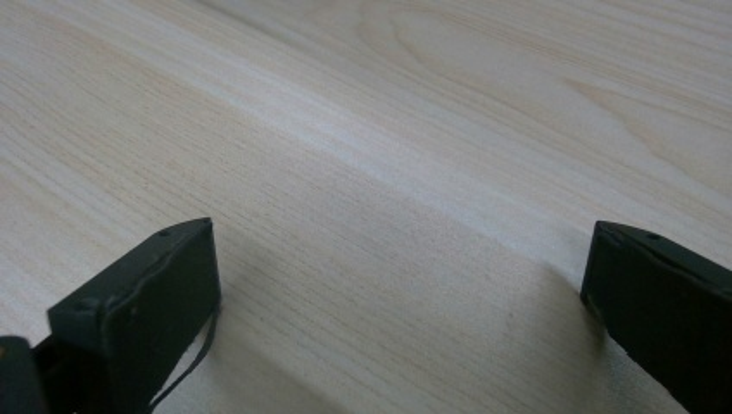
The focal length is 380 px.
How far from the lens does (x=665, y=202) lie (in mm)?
111

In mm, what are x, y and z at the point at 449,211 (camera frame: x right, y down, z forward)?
(25, 1, 110)

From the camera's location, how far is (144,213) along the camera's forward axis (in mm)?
109

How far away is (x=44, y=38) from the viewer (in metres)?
0.142

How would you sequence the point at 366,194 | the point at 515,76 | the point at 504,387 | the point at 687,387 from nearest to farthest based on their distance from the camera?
the point at 687,387 → the point at 504,387 → the point at 366,194 → the point at 515,76

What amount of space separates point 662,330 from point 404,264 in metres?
0.056

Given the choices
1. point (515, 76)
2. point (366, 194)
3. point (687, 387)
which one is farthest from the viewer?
point (515, 76)

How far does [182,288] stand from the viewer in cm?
6.9

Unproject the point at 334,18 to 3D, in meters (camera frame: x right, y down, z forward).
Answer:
(-0.012, -0.075, 0.148)

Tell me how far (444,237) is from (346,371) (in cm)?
4.4

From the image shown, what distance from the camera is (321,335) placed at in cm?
9.4

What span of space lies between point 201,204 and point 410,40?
3.77 inches

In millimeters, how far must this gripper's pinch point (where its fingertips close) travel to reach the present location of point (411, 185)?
14

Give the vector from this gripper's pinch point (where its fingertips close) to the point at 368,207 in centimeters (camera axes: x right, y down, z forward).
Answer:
(-0.8, -0.6, -0.2)

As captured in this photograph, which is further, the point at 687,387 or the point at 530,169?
the point at 530,169

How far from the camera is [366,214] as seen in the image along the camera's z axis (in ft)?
0.358

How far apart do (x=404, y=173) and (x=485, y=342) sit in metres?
0.053

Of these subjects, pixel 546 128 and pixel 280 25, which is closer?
pixel 546 128

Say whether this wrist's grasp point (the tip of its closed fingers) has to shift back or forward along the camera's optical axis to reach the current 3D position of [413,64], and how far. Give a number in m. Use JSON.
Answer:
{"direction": "forward", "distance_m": 0.024}

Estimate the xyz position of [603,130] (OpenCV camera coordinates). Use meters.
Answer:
(0.079, -0.025, 0.123)

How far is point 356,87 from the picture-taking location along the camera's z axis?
0.431 feet

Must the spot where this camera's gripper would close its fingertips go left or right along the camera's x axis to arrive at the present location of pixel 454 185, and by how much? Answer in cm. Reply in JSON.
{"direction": "right", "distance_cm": 1.8}

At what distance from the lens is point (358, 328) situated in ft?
0.311

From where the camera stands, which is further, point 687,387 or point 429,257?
point 429,257

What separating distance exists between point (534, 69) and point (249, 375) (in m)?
0.135

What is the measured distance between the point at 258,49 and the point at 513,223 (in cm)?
10.9

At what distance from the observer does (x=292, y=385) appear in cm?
8.9
